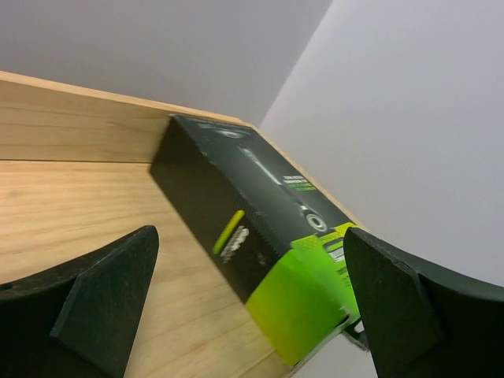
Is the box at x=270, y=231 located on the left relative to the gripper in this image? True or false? False.
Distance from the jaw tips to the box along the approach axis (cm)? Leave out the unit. 1.5
